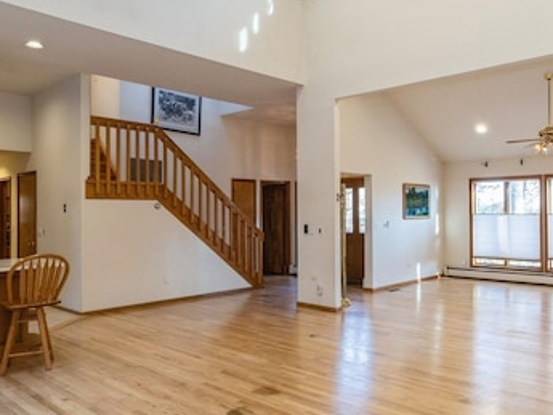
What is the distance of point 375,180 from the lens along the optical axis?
8350 mm

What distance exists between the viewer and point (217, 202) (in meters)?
8.93

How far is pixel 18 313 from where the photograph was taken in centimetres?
470

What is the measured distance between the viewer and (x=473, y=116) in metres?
8.14

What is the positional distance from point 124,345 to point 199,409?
6.99 ft

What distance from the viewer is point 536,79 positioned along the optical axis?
6.62 m

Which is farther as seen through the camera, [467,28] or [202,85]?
[202,85]

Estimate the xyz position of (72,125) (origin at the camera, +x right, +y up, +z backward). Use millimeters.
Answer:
(-2820, 1151, -7271)

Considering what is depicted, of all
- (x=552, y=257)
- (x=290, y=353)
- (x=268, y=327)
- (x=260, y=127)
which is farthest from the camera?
(x=260, y=127)

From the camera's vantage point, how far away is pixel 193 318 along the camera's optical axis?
255 inches

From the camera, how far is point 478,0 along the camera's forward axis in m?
4.98

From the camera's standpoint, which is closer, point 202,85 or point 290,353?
point 290,353

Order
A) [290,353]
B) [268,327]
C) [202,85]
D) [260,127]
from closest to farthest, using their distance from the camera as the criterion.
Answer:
[290,353]
[268,327]
[202,85]
[260,127]

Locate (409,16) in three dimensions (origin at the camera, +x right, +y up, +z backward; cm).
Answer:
(163, 231, -565)

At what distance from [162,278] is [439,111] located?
5.56 m

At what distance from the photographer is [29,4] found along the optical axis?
4541mm

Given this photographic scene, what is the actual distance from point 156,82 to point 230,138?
10.3ft

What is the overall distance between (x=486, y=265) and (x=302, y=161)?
520 centimetres

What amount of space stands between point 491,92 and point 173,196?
211 inches

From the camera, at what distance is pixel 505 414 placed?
2.96 m

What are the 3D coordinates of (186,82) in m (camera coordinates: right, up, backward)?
(-1.19, 1.73, -6.91)

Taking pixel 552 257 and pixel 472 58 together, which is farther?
pixel 552 257

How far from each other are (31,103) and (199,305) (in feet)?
14.2
